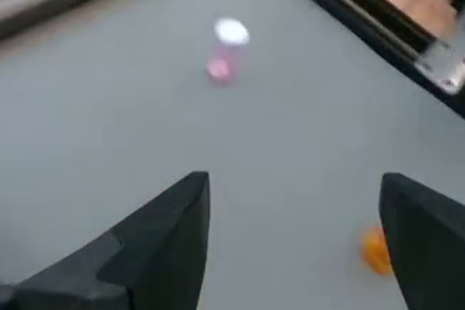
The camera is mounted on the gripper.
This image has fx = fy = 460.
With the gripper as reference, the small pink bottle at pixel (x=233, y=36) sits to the left.
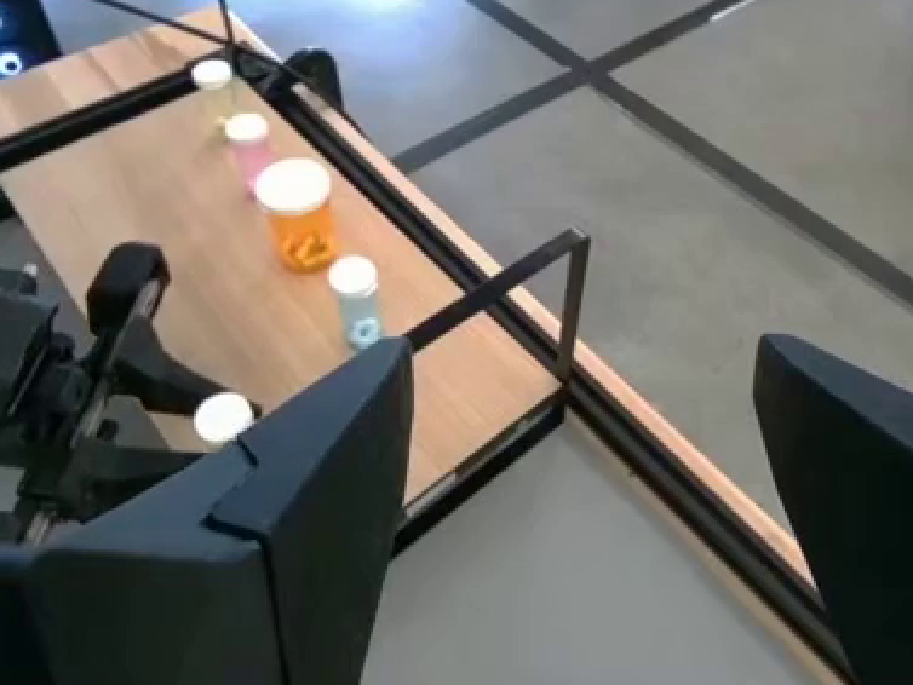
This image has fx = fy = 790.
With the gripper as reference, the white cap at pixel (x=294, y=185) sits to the left.
